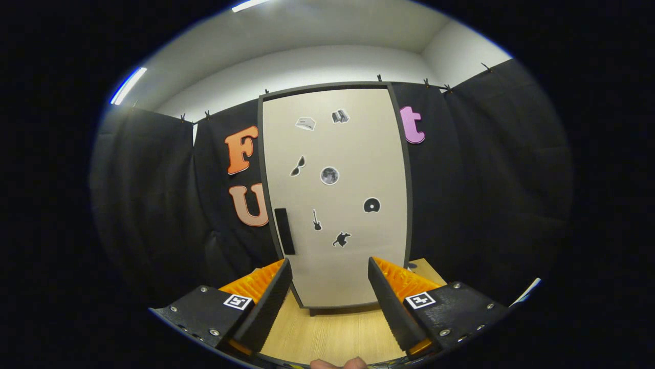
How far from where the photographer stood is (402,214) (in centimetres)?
35.8

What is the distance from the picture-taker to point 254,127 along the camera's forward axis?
3.015 ft

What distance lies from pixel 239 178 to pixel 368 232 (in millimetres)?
920

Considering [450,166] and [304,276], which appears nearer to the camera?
[304,276]

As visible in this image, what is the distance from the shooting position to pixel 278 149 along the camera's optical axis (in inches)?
13.63

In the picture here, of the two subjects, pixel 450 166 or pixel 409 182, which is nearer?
pixel 409 182

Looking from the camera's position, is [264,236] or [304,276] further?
[264,236]

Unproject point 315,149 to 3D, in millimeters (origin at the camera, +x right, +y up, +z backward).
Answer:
(-35, 101, -344)

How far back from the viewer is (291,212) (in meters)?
0.365

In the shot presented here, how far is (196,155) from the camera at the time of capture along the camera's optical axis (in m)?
0.932

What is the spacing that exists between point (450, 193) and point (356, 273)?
854 millimetres

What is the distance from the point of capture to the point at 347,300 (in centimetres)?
41.5

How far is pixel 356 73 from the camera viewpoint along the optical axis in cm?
86.6

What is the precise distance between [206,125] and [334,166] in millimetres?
1275

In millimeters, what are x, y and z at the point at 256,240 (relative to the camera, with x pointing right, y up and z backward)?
(-507, -378, -998)

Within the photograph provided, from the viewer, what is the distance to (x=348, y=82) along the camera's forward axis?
1.058 feet

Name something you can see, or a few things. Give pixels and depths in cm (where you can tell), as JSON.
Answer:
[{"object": "black vertical handle", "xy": [285, 230], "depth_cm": 36.7}, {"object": "light wooden tabletop", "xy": [332, 330]}, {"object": "shoe cabinet", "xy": [335, 197], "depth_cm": 35.7}]

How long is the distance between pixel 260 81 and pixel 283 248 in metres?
1.314
